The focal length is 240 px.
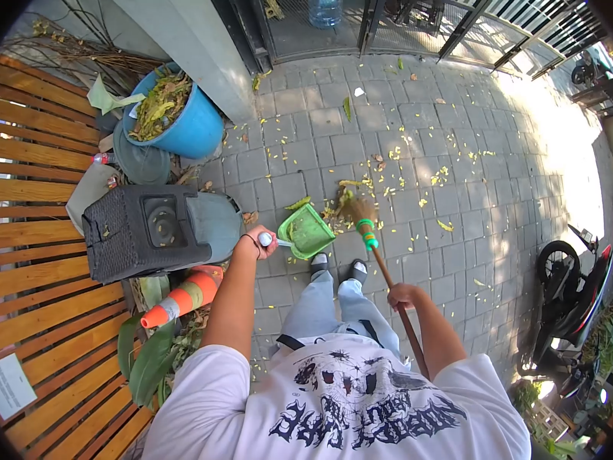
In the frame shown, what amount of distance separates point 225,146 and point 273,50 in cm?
74.4

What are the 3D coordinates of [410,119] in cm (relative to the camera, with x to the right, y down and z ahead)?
(72.0, -77.6, 140.0)

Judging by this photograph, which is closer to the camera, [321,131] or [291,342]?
[291,342]

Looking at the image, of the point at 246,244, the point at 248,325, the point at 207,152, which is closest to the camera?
the point at 248,325

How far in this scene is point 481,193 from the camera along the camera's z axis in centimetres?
138.5

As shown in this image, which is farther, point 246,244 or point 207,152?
point 207,152

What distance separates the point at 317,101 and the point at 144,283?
1539 millimetres

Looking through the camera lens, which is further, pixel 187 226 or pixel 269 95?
pixel 269 95

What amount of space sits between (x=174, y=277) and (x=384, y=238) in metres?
1.502

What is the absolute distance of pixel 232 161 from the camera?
1.483 meters

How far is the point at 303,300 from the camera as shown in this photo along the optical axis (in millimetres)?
835

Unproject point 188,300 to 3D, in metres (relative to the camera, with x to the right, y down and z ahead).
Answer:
(-0.658, 0.389, 1.146)

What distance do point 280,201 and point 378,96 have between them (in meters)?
1.009

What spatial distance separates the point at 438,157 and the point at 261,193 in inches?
48.40

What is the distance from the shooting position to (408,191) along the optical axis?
55.90 inches

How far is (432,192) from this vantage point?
1415 millimetres

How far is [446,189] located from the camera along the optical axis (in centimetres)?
140.8

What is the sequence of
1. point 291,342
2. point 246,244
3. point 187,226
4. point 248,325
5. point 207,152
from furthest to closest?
1. point 207,152
2. point 187,226
3. point 246,244
4. point 291,342
5. point 248,325

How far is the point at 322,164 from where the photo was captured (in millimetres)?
1445

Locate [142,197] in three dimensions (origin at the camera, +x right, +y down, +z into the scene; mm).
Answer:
(-558, -113, 657)

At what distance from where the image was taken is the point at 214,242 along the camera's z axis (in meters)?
1.086

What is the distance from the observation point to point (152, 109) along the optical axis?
0.824 metres

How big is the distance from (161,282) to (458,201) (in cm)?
196.5
